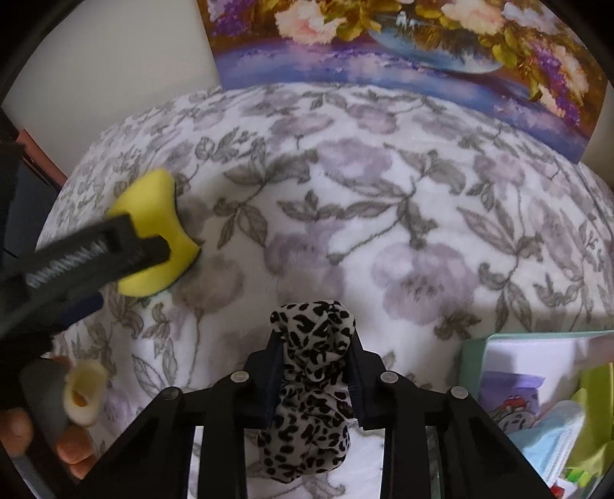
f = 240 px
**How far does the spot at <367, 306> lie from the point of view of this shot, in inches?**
5.7in

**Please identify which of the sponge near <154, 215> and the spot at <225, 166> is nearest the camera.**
The sponge near <154, 215>

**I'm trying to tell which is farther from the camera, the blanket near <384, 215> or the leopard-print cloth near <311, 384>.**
The blanket

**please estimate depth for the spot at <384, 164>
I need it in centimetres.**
17.1cm

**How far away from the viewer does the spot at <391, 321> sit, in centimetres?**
13.8cm

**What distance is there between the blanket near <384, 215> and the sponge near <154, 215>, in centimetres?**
17.5cm

